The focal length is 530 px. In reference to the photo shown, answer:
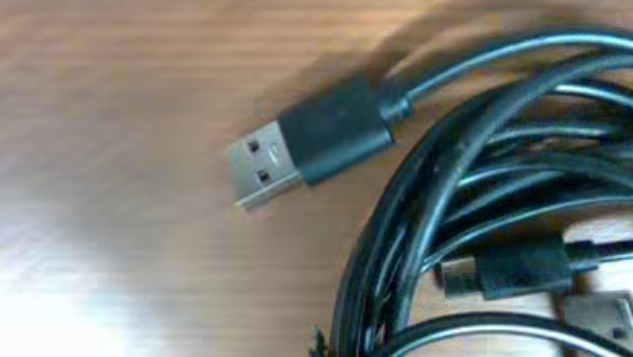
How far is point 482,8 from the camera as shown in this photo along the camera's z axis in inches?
5.14

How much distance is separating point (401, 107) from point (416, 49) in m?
0.019

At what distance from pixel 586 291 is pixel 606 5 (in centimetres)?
7.2

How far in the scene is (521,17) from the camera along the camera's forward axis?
0.129 metres

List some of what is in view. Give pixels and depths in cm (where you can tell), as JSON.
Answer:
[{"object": "USB plug", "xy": [309, 145], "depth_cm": 12.7}, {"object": "cables", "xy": [601, 187]}]

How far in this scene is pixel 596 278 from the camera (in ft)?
0.425

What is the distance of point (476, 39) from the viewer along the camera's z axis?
131 millimetres

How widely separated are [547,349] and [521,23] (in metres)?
0.084

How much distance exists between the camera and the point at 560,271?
0.120 meters

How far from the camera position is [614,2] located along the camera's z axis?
125 mm

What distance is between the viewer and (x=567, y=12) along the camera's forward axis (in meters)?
0.127

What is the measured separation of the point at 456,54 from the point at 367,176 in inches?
1.48

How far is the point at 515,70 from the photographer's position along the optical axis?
12.9 centimetres

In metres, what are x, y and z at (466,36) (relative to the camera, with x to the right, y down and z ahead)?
(0.038, -0.036, 0.131)

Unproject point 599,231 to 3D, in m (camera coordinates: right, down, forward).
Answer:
(0.072, 0.013, 0.128)
